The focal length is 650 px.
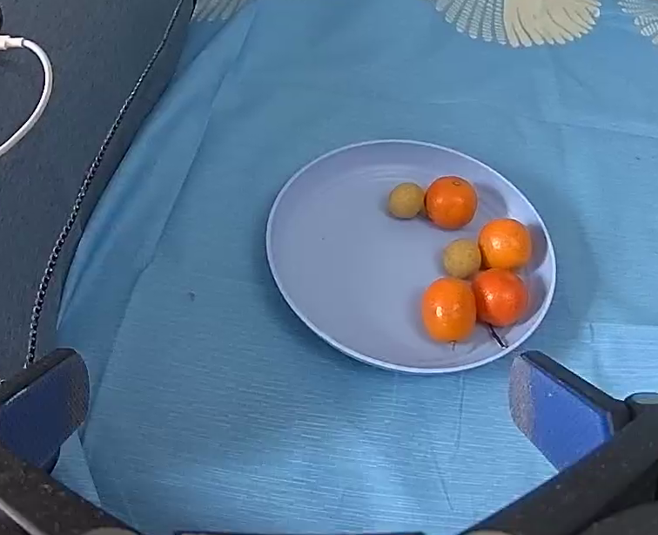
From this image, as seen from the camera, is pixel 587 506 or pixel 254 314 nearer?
pixel 587 506

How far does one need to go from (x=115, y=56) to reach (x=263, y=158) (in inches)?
5.38

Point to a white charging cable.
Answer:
(47, 83)

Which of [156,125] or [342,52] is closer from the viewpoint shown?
[156,125]

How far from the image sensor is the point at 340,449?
355mm

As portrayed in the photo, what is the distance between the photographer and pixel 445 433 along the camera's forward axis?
36.5cm

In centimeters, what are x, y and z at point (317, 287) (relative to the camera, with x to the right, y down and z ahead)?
(-0.7, 1.2, 41.2)

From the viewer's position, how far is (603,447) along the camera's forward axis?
84 mm

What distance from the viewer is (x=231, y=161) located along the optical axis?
1.592 ft

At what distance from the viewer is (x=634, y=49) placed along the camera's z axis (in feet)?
1.990

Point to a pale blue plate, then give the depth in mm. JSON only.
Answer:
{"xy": [339, 263], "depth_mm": 428}

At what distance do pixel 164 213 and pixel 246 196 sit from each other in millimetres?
61

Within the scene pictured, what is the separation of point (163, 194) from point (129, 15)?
5.60 inches

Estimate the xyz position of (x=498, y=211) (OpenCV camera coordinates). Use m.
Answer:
(0.122, -0.039, 0.456)

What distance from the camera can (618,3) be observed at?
0.650 m

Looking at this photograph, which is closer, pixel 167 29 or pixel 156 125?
pixel 156 125

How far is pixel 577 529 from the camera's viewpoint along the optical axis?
6.8 cm

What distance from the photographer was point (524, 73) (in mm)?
567

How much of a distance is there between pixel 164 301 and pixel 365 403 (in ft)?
0.468
